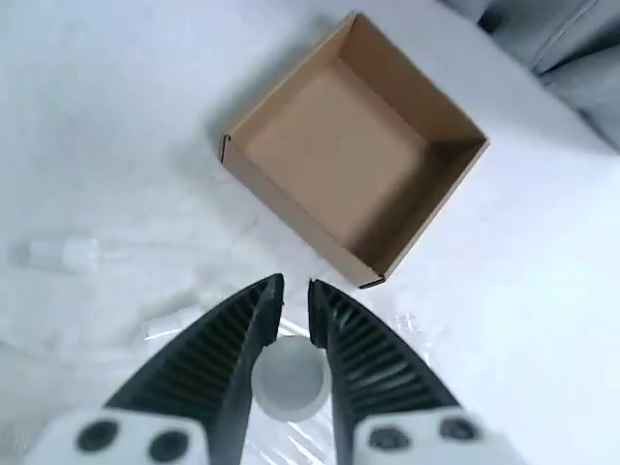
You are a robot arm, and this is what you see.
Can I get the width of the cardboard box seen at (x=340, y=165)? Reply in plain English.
Edge to edge, the cardboard box seen at (x=340, y=165) spans 15.1 cm.

